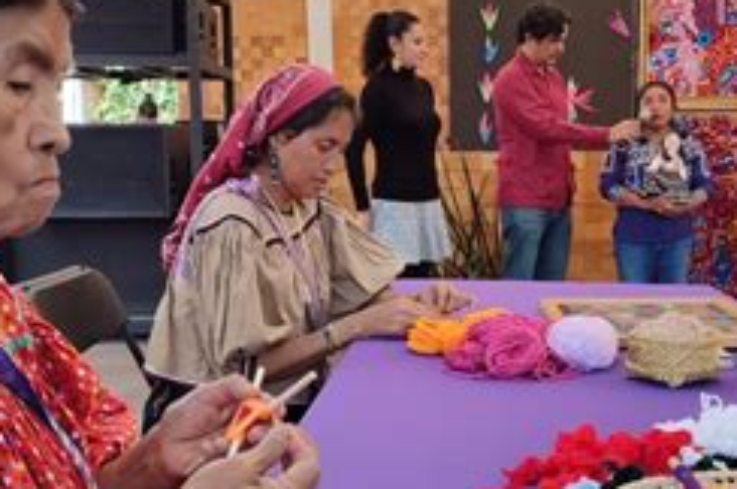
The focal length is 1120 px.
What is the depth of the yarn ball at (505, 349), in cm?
184.9
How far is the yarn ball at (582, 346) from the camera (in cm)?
186.2
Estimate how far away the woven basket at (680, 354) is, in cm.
175.6
